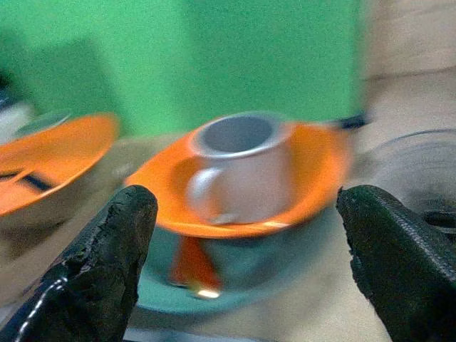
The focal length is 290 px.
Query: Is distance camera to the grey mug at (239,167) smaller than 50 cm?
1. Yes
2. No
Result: 1
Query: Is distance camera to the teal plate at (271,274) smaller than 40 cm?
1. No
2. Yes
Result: 2
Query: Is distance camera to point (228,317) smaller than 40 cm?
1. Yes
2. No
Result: 1
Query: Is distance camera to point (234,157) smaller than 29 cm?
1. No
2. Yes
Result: 2
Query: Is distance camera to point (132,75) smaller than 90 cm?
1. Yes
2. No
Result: 1
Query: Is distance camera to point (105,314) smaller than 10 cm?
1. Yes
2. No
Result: 1
